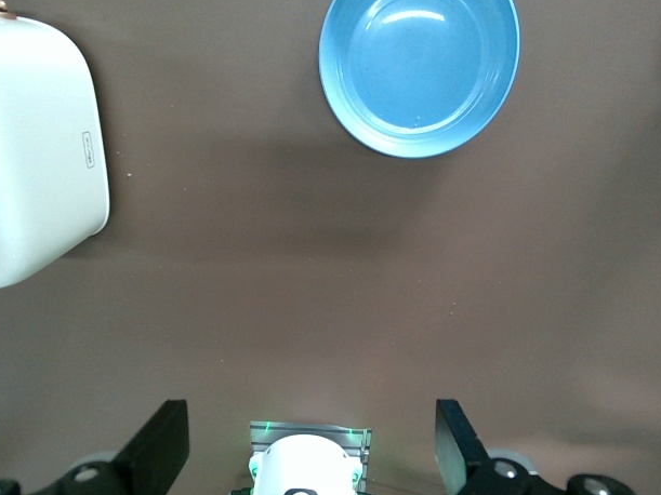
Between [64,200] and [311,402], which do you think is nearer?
[64,200]

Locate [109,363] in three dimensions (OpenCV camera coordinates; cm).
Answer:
(-32.9, 17.3, 62.7)

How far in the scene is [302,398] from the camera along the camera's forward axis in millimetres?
645

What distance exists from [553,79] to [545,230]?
7.01 inches

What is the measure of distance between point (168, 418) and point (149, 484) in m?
0.019

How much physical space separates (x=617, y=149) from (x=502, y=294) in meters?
0.218

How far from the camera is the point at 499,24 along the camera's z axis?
40.3 centimetres

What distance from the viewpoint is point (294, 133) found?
47.4 centimetres

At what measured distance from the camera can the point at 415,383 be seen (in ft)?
2.050

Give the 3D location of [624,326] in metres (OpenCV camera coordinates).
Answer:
(0.411, 0.111, 0.570)

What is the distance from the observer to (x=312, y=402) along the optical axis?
0.647 meters

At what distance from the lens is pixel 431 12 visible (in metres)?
0.413

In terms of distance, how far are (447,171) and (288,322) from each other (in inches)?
11.48

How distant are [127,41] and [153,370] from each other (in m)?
0.445

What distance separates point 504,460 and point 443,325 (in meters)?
0.485

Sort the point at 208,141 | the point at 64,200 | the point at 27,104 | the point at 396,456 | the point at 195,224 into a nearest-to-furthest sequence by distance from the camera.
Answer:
the point at 27,104 → the point at 64,200 → the point at 208,141 → the point at 195,224 → the point at 396,456

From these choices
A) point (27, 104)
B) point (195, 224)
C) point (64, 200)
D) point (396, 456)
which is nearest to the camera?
point (27, 104)

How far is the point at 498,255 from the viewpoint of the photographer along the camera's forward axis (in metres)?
0.530

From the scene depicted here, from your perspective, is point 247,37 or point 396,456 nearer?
point 247,37

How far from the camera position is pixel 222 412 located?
66.2 centimetres

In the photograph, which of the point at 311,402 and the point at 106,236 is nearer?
the point at 106,236

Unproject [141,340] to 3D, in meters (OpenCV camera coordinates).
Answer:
(-0.272, 0.135, 0.606)

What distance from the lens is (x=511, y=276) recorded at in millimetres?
542
